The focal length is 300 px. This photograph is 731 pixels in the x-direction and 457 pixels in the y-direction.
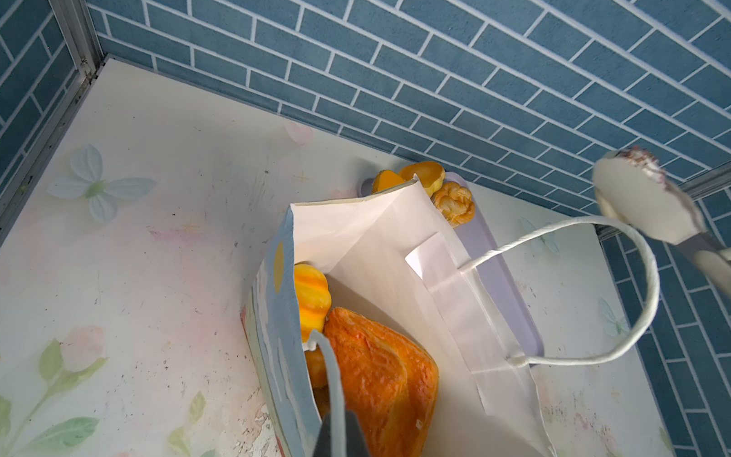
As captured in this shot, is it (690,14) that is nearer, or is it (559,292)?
(690,14)

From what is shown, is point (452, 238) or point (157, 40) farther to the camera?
point (157, 40)

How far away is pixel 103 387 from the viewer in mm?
295

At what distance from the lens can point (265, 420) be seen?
0.35 m

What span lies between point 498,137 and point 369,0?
1.167ft

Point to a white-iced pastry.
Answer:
(640, 205)

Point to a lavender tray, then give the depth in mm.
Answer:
(507,290), 634 mm

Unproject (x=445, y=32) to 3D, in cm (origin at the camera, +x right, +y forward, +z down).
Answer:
(11.6, 48.4, -26.9)

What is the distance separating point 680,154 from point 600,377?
45.4 cm

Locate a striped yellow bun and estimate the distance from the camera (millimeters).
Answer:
(312, 297), 278 millimeters

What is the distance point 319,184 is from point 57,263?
368mm

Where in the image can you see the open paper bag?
(385, 253)

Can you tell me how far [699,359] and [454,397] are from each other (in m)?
0.78

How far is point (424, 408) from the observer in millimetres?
248

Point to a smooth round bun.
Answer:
(425,174)

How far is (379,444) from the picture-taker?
23.7cm

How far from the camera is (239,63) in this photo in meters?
0.52

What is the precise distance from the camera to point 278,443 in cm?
31.0

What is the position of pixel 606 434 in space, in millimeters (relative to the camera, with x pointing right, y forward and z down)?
(433, 573, 349)

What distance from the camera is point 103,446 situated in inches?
10.82

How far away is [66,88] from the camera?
0.47m

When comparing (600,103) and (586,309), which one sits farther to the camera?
(586,309)

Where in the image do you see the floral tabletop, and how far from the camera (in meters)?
(126,257), 0.359 meters
